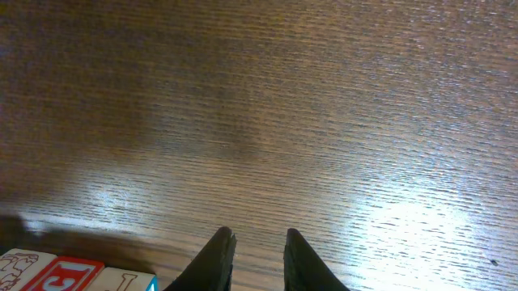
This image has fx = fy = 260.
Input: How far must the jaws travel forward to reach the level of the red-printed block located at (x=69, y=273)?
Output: 1.1 inches
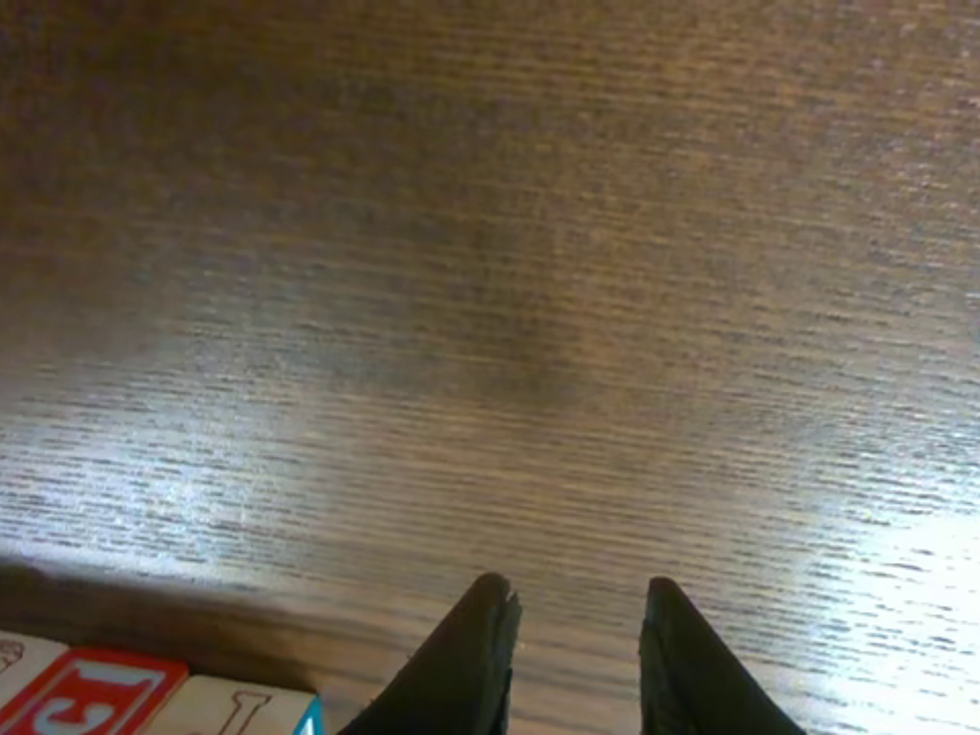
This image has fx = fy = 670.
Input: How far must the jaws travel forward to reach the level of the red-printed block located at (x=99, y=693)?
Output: 1.1 inches
